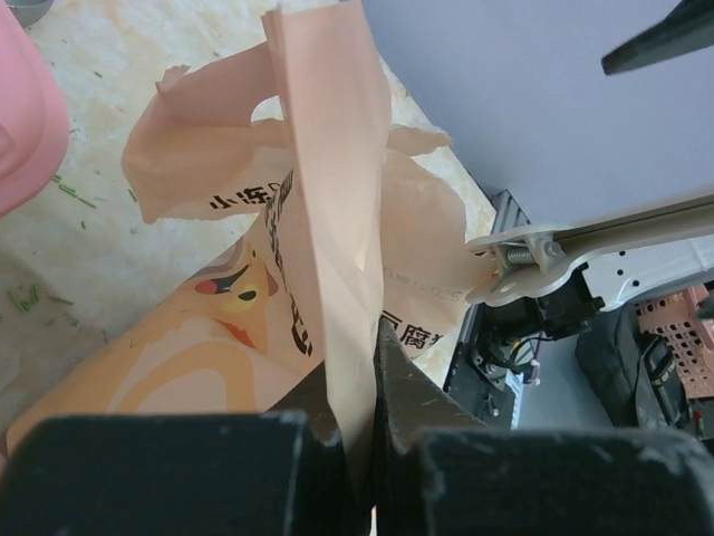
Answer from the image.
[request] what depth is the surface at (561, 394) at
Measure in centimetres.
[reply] 72.1
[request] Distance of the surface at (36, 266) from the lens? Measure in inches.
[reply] 11.9
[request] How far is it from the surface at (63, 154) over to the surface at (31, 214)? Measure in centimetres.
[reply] 8.1
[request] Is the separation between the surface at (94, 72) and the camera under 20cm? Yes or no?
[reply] no
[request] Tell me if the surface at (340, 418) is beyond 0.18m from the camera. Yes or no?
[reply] no
